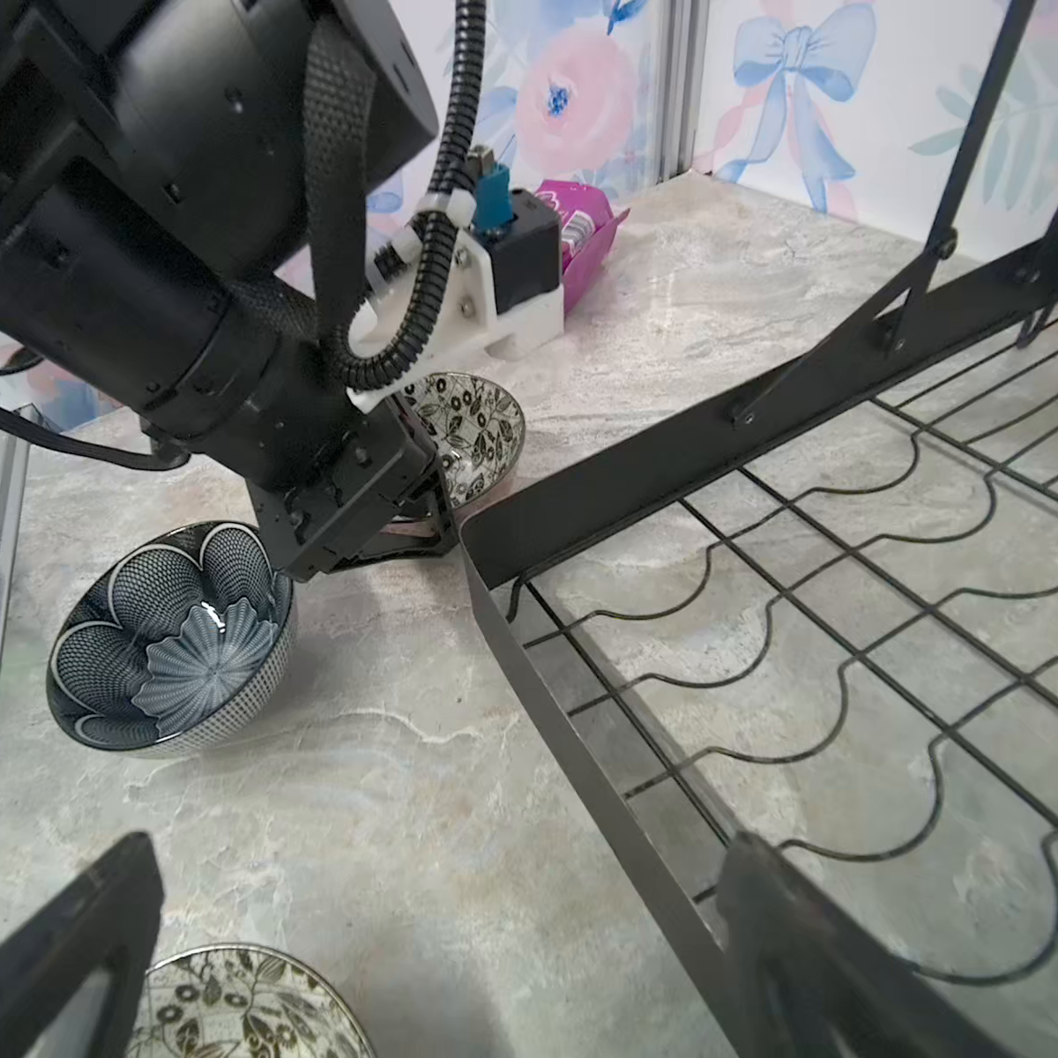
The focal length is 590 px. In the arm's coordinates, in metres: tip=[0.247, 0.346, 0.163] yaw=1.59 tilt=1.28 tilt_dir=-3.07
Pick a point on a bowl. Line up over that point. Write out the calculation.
Bowl: pixel (169, 659)
Going straight down, the gripper lands at: (522, 1039)
Offset right in the image: about -0.173 m
Offset up in the image: about 0.147 m
Image right, in the arm's axes = (cos(yaw), sin(yaw)) = (cos(1.59), sin(1.59)) = (-0.019, 1.000)
Image up, in the arm's axes = (-sin(yaw), cos(yaw)) = (-1.000, -0.019)
Move = offset right * image right + offset up * image up = -0.173 * (-0.019, 1.000) + 0.147 * (-1.000, -0.019) = (-0.144, -0.176) m
New position = tip + move = (0.247, 0.346) + (-0.144, -0.176) = (0.103, 0.170) m
Distance to move = sqrt((-0.144)^2 + (-0.176)^2) = 0.227 m
Lined up before moving (within 0.02 m)? 0.227 >= 0.02, so no
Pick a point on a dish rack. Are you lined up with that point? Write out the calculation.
Dish rack: pixel (910, 629)
Going straight down, the gripper lands at: (522, 1039)
Offset right in the image: about 0.177 m
Offset up in the image: about 0.125 m
Image right, in the arm's axes = (cos(yaw), sin(yaw)) = (cos(1.59), sin(1.59)) = (-0.019, 1.000)
Image up, in the arm's axes = (-sin(yaw), cos(yaw)) = (-1.000, -0.019)
Move = offset right * image right + offset up * image up = 0.177 * (-0.019, 1.000) + 0.125 * (-1.000, -0.019) = (-0.128, 0.175) m
New position = tip + move = (0.247, 0.346) + (-0.128, 0.175) = (0.119, 0.521) m
Distance to move = sqrt((-0.128)^2 + 0.175^2) = 0.217 m
Lined up (within 0.02 m)? 0.217 >= 0.02, so no
